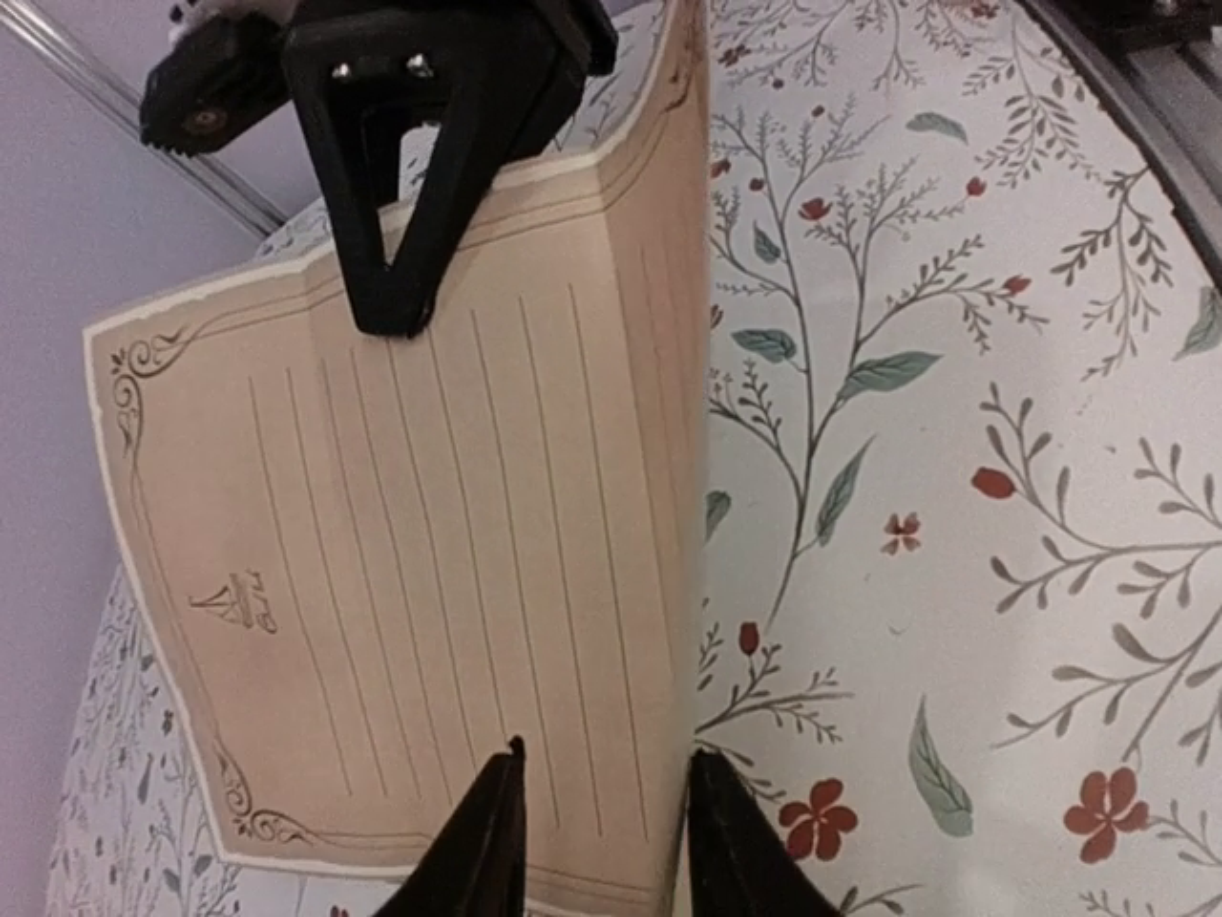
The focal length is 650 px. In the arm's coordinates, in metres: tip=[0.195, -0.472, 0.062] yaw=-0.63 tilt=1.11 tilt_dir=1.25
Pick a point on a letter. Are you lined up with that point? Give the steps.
Letter: at (422, 575)
Spot straight below the gripper: (738, 790)
Offset right in the picture: about -0.059 m
Offset up in the picture: about 0.050 m
Picture right, in the arm's axes = (cos(yaw), sin(yaw)) = (cos(-0.63), sin(-0.63)) = (0.808, -0.589)
Picture up, in the arm's axes = (-sin(yaw), cos(yaw)) = (0.589, 0.808)
Move = offset right * picture right + offset up * picture up = -0.059 * (0.808, -0.589) + 0.050 * (0.589, 0.808) = (-0.018, 0.075) m
Target = tip + move = (0.195, -0.472) + (-0.018, 0.075) = (0.177, -0.397) m
Distance to move = sqrt((-0.018)^2 + 0.075^2) = 0.077 m
Lined up (within 0.02 m)? 0.077 >= 0.02, so no
